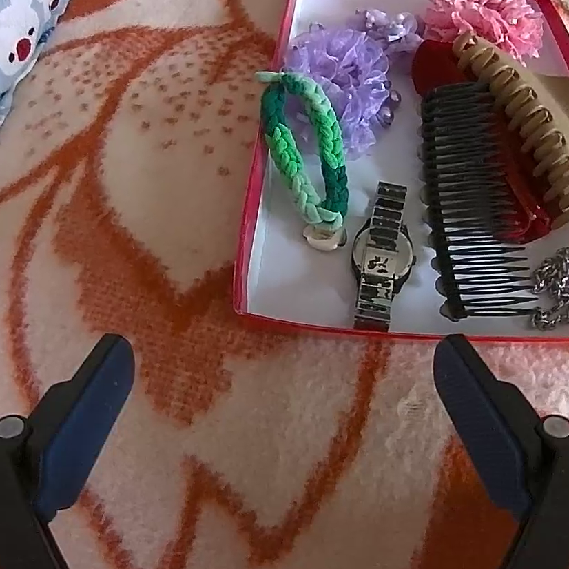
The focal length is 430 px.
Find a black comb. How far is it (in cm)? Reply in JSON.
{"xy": [469, 200], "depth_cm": 20.2}
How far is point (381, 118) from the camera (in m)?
0.234
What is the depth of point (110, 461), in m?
0.162
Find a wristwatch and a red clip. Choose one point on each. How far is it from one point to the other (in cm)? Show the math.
Wristwatch: at (383, 259), depth ≈ 19.2 cm
Red clip: at (510, 214), depth ≈ 19.3 cm
Gap in the image plane ≈ 7.2 cm
Depth gap = 19.3 - 19.2 = 0.1 cm
Total distance = sqrt(gap in the image plane^2 + depth gap^2) = sqrt(7.2^2 + 0.1^2) = 7.2 cm
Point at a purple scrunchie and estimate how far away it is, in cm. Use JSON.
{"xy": [345, 80], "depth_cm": 22.2}
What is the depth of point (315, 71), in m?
0.222
